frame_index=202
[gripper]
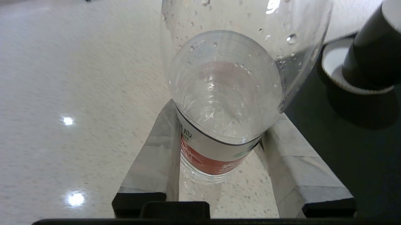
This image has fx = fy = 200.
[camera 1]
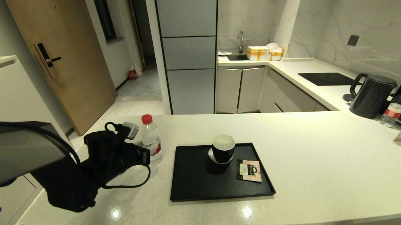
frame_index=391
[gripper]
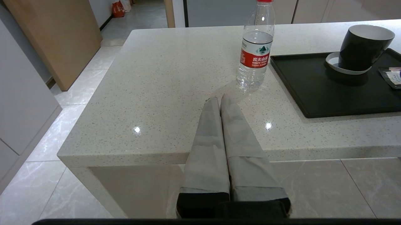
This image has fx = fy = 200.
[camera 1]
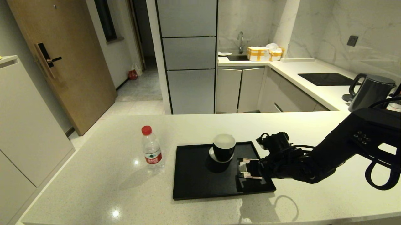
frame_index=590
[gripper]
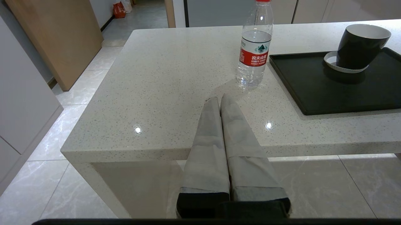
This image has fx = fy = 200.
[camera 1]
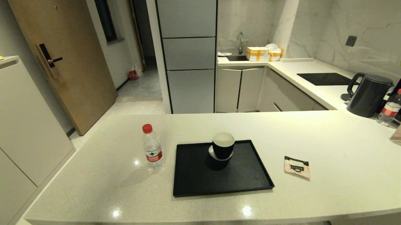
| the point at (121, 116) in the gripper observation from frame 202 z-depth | 0.283 meters |
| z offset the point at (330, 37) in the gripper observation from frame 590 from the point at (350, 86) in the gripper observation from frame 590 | 0.213 meters |
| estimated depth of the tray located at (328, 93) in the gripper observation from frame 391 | 0.454 meters |
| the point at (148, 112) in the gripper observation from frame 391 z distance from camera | 0.438 meters |
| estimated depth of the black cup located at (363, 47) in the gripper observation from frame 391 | 0.447 meters |
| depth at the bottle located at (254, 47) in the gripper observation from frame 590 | 0.422 meters |
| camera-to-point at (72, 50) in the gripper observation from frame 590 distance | 2.262 meters |
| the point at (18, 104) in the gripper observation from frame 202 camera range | 0.297 meters |
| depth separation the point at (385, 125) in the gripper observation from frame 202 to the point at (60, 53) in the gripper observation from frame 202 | 0.090 meters |
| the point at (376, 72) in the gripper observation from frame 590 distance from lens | 0.507 meters |
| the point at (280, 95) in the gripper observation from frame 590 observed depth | 0.468 meters |
